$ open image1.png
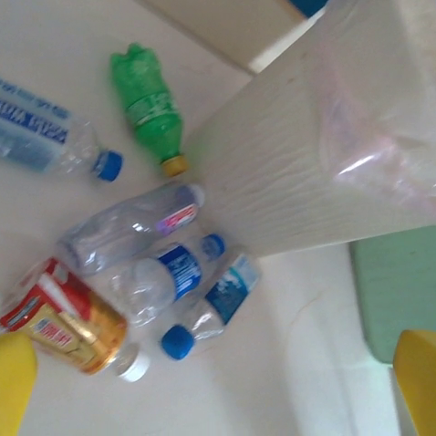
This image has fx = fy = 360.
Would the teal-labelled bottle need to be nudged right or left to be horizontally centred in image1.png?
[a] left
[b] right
b
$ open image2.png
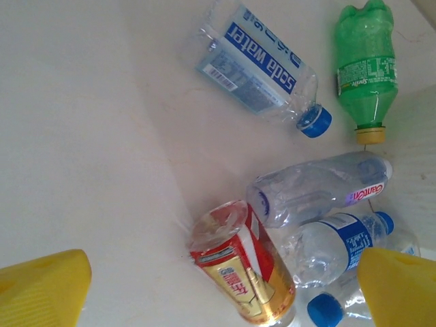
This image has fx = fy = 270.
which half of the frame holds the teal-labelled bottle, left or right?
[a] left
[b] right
b
